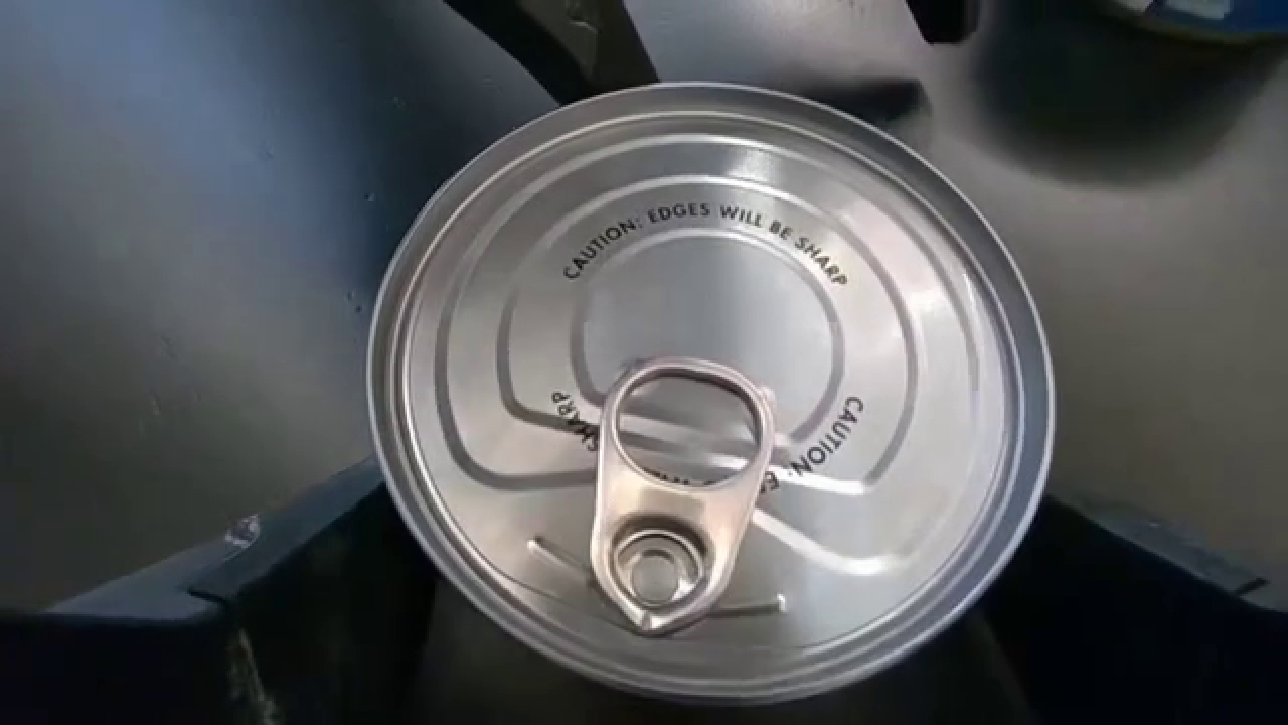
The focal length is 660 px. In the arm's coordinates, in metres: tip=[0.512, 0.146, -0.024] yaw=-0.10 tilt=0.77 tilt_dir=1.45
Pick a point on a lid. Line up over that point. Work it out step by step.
Lid: pixel (709, 383)
Going straight down, the gripper lands at: (705, 475)
Offset right in the image ≈ -0.003 m
Offset up in the image ≈ 0.006 m
Image right, in the arm's axes = (cos(yaw), sin(yaw)) = (cos(-0.10), sin(-0.10)) = (0.995, -0.100)
Image up, in the arm's axes = (-sin(yaw), cos(yaw)) = (0.100, 0.995)
Move = offset right · image right + offset up · image up = -0.003 · (0.995, -0.100) + 0.006 · (0.100, 0.995) = (-0.002, 0.006) m
Target = tip + move = (0.512, 0.146) + (-0.002, 0.006) = (0.510, 0.152) m
Length of the move = √((-0.002)² + 0.006²) = 0.006 m
Already lined up (within 0.02 m)? 0.006 < 0.02, so yes
